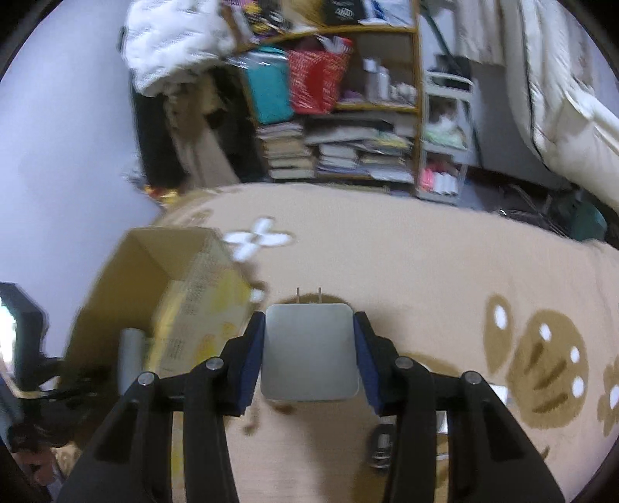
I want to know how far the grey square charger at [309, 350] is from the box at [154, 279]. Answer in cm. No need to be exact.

26 cm

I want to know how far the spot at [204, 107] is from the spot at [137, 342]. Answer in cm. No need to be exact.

97 cm

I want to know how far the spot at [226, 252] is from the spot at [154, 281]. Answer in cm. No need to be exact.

15 cm

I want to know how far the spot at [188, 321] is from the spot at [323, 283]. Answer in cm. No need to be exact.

16 cm

